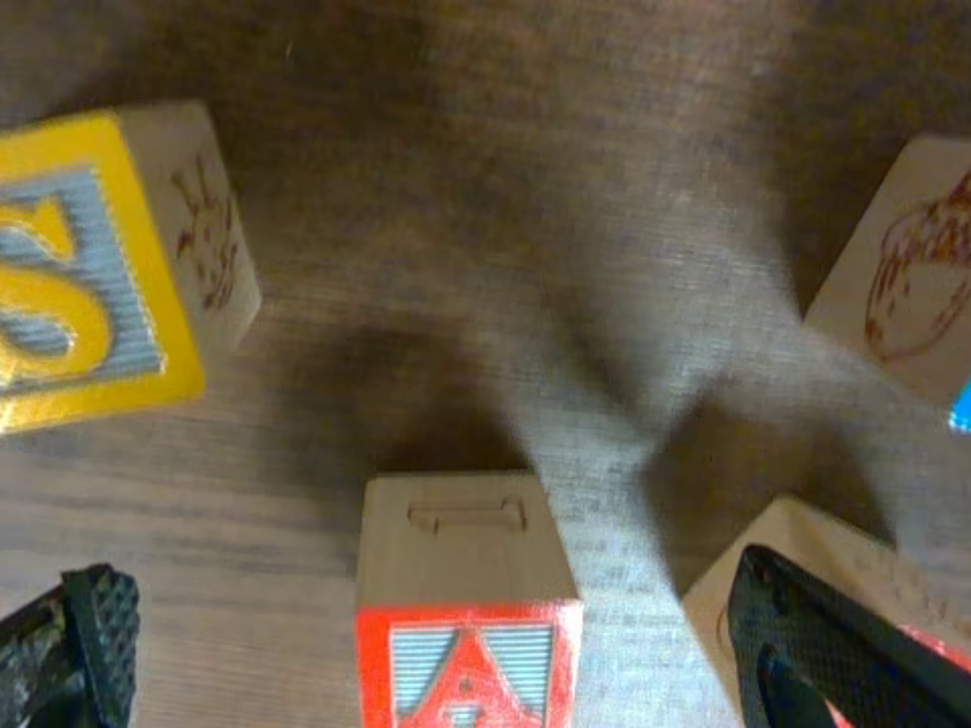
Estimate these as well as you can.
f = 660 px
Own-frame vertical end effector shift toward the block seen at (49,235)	Up.
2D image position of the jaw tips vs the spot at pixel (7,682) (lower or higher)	Higher.
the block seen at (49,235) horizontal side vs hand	Left.
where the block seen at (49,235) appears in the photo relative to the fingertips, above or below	Above.
